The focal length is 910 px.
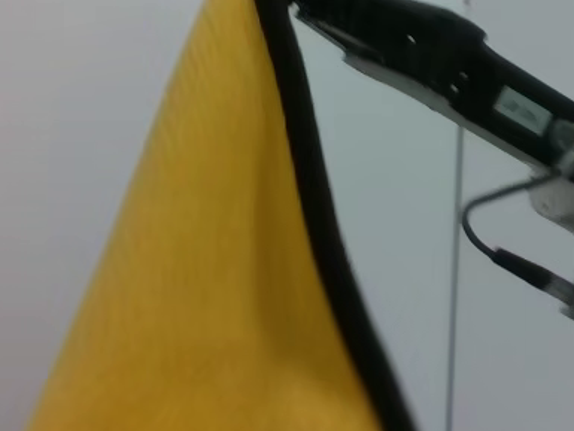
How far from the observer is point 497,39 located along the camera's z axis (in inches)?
39.34

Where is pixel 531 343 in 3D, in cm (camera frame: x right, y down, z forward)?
(23.6, 12.4, 87.8)

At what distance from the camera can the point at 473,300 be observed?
36.18 inches

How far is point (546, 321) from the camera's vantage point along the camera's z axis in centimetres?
87.9

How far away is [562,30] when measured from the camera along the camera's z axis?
37.83 inches

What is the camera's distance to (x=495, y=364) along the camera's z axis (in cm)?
88.7

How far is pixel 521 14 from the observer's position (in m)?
0.994

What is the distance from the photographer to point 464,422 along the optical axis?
2.895ft

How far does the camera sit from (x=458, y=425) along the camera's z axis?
0.885 meters

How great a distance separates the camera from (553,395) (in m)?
0.853
